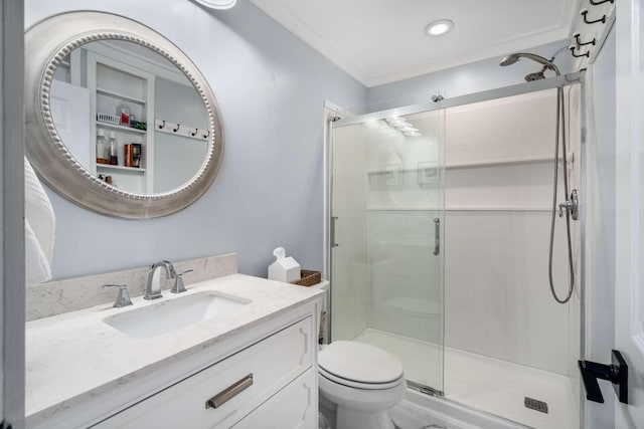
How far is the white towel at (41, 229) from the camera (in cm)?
57.9
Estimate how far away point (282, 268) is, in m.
1.613
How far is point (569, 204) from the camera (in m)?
1.538
